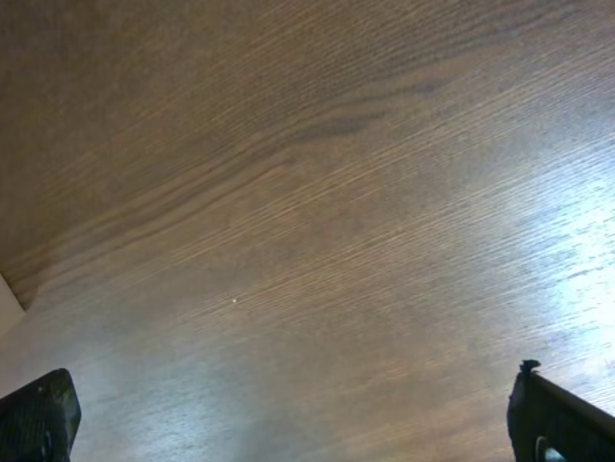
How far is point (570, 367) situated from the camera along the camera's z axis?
1.050ft

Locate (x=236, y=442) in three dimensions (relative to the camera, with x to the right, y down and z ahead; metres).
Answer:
(-0.061, 0.183, 0.379)

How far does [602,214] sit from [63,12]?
35.1cm

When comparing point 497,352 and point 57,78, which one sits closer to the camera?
point 57,78

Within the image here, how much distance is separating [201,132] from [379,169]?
0.115m

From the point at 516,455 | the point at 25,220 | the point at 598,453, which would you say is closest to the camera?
the point at 598,453

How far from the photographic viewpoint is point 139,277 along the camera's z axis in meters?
0.324

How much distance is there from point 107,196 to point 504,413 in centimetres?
33.5

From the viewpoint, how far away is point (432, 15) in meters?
0.243

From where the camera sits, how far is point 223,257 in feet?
1.021

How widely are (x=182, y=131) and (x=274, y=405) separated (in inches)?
8.97

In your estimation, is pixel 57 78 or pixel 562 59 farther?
pixel 57 78

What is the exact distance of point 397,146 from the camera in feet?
0.891

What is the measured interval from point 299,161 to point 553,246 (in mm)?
173

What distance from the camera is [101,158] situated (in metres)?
0.291

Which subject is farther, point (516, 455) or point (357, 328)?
point (357, 328)

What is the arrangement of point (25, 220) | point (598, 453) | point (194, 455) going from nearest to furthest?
point (598, 453)
point (25, 220)
point (194, 455)

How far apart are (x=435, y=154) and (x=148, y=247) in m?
0.205

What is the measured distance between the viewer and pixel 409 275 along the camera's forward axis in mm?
304

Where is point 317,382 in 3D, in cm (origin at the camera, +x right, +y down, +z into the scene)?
(0.7, 11.9, 34.6)

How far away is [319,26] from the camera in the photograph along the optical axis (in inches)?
9.83

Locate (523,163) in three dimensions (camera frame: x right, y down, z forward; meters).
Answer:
(0.130, -0.041, 0.269)

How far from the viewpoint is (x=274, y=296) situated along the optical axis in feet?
1.048
